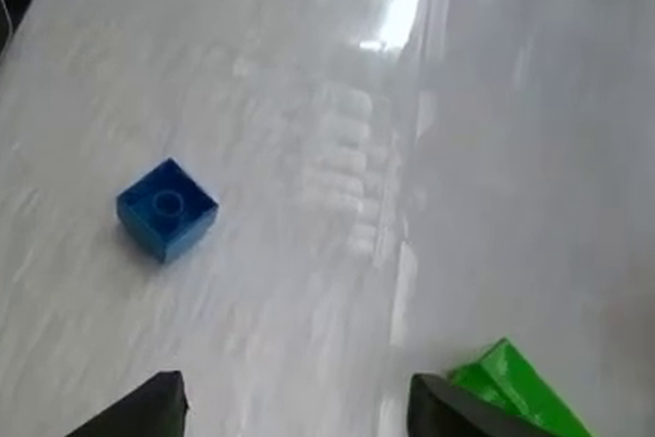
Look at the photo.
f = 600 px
Q1. Quick one: is the blue block at (168, 209) under 20 mm wide? True or false?
A1. false

